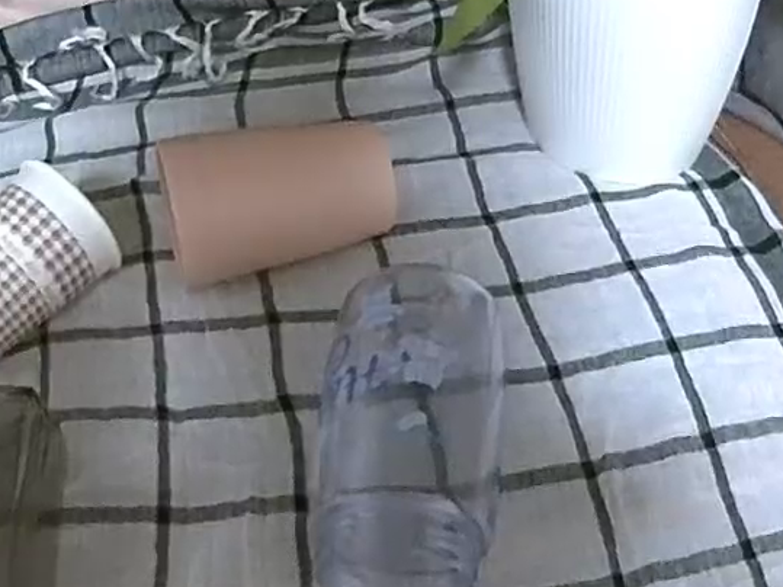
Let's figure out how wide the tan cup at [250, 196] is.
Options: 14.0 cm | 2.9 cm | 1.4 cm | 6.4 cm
6.4 cm
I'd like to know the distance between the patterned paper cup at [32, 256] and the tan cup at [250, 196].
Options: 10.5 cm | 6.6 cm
10.5 cm
